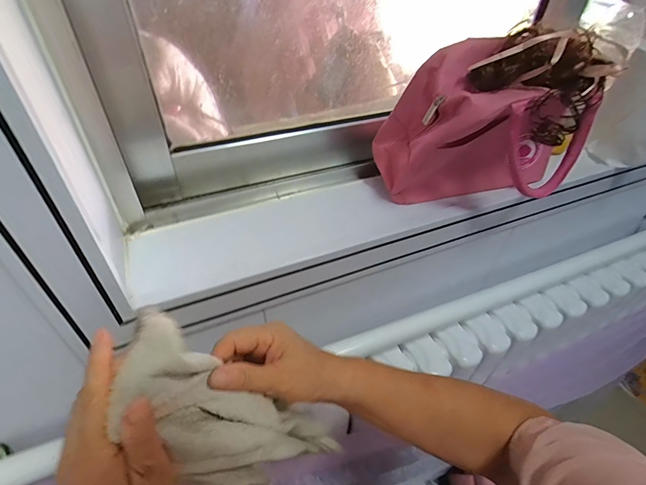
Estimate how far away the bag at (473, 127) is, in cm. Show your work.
Edges: (384, 122), (594, 120)
Physical size ≈ 24.7 cm
Apparent size = √((594 − 384)² + (122 − 120)²) = 210 px
Focal length ≈ 370 px
Depth = focal length × physical size / apparent size = 370 × 24.7 / 210 = 43.5 cm
